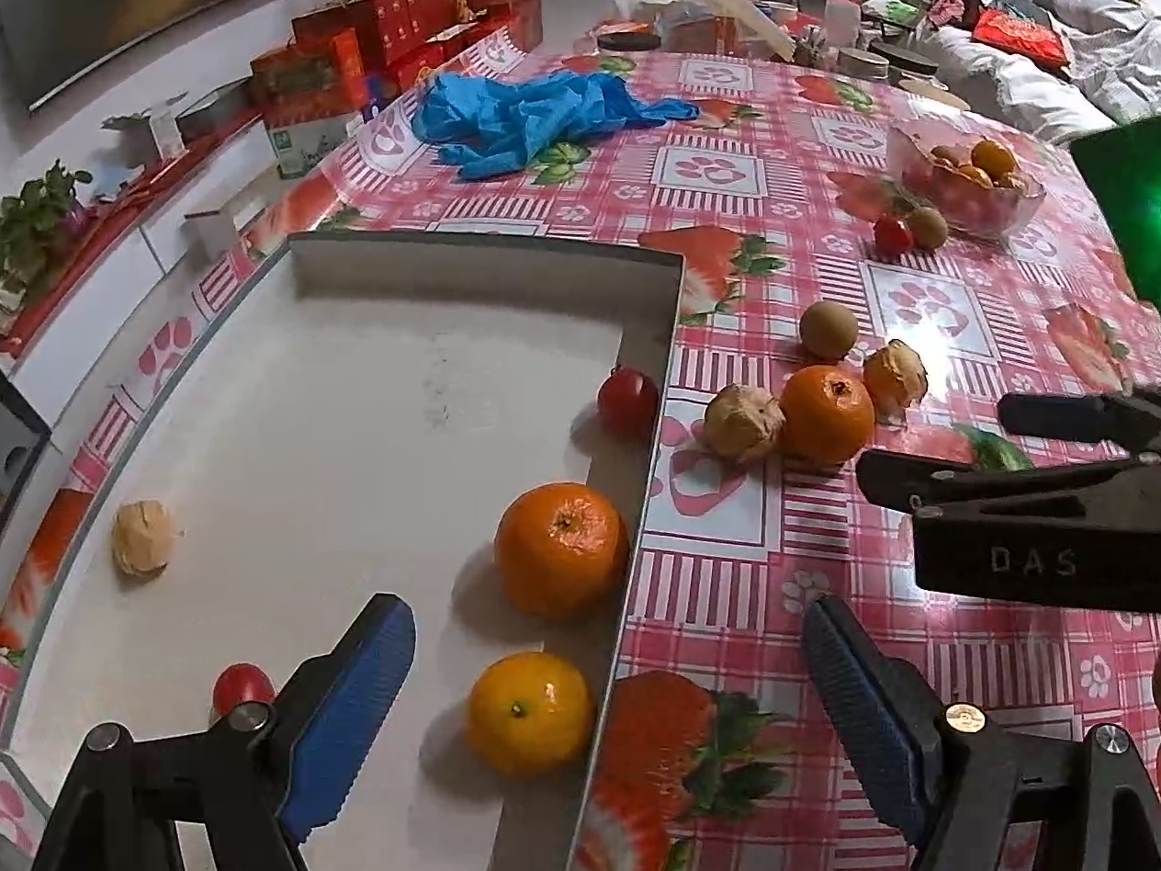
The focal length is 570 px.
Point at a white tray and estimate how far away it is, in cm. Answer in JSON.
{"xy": [353, 426], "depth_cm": 21.8}
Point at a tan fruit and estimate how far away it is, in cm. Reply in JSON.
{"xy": [828, 326], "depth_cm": 22.7}
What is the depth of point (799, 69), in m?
0.50
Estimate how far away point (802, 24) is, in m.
1.02
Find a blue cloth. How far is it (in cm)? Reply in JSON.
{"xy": [490, 128], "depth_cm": 36.4}
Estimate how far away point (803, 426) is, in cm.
19.3
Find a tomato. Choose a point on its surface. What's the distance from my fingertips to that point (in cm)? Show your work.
Where the fingertips would meet: at (605, 595), depth ≈ 13.1 cm
Tomato: at (628, 397), depth ≈ 20.2 cm
Forward = object depth - fingertip depth = 20.2 - 13.1 = 7.1 cm
Right of the fingertips ≈ 0.8 cm
Down from the fingertips ≈ -5.3 cm
Straight-line distance = sqrt(forward^2 + right^2 + down^2) = sqrt(7.1^2 + 0.8^2 + (-5.3)^2) = 8.9 cm
